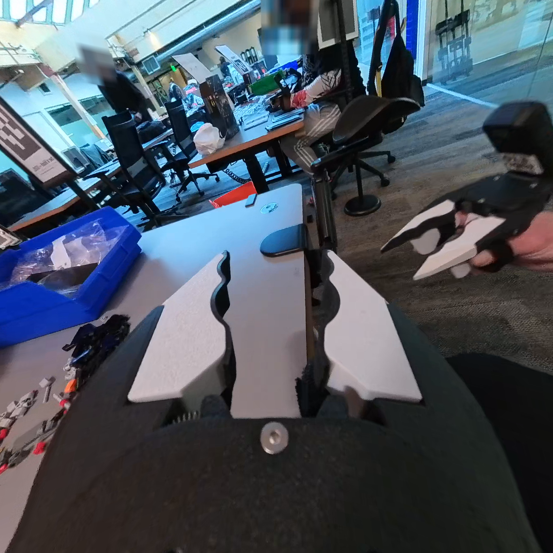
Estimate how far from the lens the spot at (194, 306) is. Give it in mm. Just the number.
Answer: 90
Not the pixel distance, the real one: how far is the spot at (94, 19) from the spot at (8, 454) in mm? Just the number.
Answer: 7537
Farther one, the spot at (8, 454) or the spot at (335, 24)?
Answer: spot at (335, 24)
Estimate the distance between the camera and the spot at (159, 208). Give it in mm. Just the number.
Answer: 3339
